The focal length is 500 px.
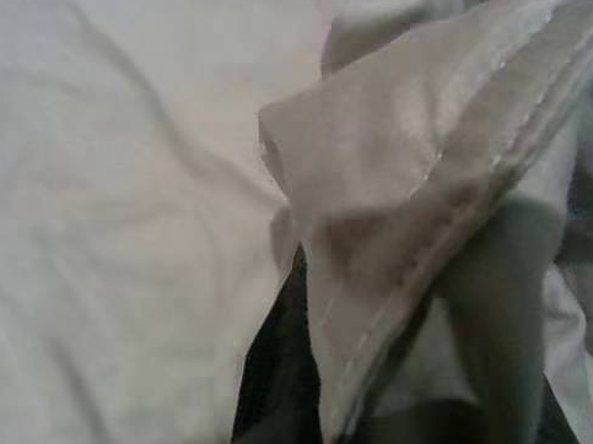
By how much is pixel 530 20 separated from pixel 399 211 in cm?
2.9

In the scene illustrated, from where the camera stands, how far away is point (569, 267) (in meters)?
0.09

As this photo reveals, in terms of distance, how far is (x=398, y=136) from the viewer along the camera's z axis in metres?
0.06

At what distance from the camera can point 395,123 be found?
6.1 centimetres

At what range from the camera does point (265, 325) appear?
0.08 metres

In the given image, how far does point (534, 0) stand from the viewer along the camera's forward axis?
0.196 ft

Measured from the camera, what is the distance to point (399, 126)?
60 millimetres

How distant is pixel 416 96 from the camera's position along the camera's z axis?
0.06 metres

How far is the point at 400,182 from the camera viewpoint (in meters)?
0.06

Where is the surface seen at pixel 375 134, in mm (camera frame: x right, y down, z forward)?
(10, -11, 62)

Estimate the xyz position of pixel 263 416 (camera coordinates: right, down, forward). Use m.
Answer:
(-0.004, 0.024, 0.062)

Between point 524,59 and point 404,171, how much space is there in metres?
0.02

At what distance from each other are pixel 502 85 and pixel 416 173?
0.01 m

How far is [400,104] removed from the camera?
0.06m

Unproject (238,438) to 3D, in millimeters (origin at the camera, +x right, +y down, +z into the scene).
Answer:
(-7, 26, 62)
